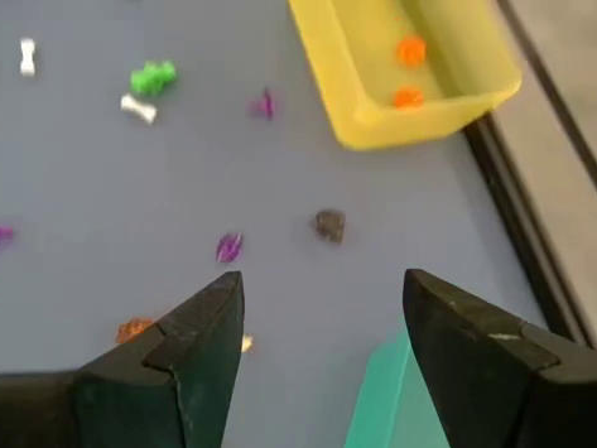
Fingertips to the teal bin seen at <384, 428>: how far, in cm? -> 13.6
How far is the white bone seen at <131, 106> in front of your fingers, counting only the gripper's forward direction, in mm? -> 207
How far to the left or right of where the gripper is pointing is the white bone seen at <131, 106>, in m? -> left 0.119
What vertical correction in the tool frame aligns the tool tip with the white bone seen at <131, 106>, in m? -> up 0.033
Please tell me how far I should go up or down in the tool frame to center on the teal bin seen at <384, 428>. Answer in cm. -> down 11.4
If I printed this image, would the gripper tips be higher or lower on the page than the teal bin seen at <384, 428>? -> higher
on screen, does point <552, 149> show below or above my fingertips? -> above
